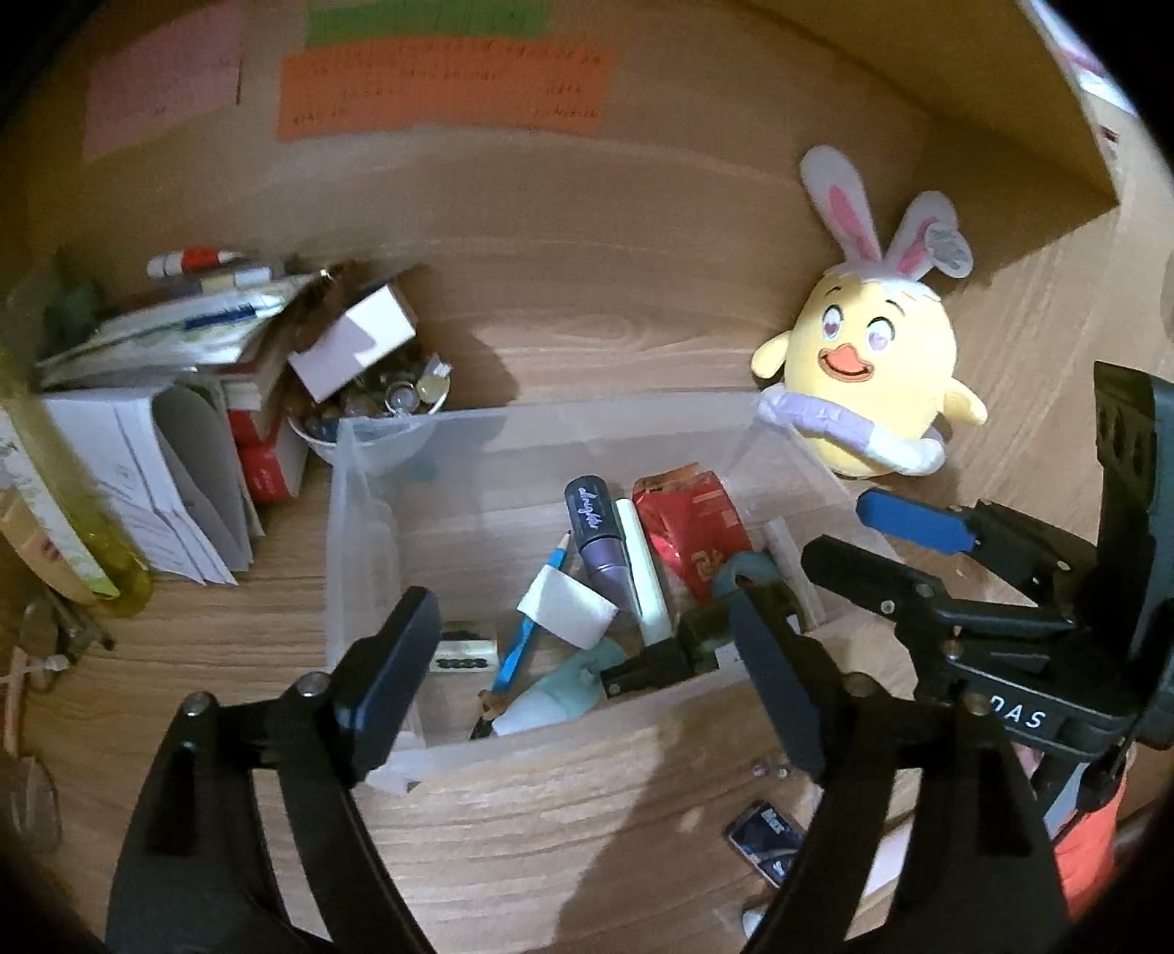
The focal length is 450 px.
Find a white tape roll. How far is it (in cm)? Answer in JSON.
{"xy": [569, 609], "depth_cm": 18.9}
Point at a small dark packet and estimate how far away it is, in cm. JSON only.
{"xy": [763, 837], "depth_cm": 14.5}
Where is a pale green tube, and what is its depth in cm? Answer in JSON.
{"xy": [644, 573], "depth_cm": 23.6}
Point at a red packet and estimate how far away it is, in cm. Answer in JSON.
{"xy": [694, 535], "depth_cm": 25.5}
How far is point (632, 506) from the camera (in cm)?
26.9
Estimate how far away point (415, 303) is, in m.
0.285
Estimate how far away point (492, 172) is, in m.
0.238
